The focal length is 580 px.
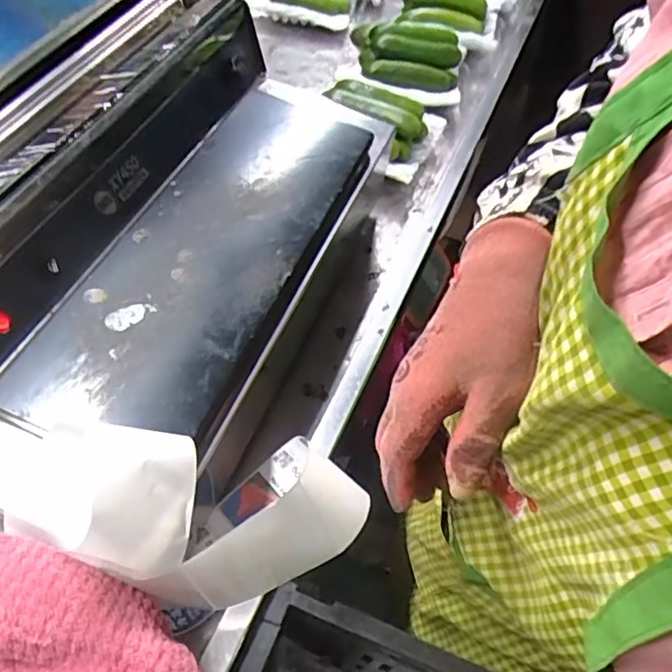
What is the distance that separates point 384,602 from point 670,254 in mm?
587

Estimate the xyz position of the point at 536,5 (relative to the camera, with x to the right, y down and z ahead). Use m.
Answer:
(0.312, -0.519, 1.049)

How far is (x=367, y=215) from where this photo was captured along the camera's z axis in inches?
26.47

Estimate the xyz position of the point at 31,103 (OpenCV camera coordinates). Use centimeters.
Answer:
(-23.7, -17.8, 45.1)

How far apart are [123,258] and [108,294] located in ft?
0.122

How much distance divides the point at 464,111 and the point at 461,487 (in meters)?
0.626

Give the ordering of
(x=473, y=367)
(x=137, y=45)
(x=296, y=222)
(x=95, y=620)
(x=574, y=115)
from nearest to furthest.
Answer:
(x=95, y=620)
(x=473, y=367)
(x=574, y=115)
(x=296, y=222)
(x=137, y=45)

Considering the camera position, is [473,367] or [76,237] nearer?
[473,367]

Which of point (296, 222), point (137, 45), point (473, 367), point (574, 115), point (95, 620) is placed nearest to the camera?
point (95, 620)

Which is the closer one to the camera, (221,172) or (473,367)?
(473,367)

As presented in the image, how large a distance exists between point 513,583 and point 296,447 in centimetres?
16.8

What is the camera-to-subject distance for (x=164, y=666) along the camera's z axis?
26.3 cm

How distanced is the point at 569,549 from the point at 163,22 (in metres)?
0.549

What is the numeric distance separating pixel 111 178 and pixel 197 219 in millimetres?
74

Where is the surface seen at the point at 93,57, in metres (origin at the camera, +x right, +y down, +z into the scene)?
(-0.203, -0.227, 0.493)

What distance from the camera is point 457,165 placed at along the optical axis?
2.392 feet

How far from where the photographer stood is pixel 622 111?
0.269 meters

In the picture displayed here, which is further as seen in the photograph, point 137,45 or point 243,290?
point 137,45

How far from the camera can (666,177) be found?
235 mm

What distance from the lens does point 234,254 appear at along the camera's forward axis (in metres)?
0.434

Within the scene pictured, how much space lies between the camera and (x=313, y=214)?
479 mm

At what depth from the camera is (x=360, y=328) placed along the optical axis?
0.551 meters

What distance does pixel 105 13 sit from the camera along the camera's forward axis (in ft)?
1.826
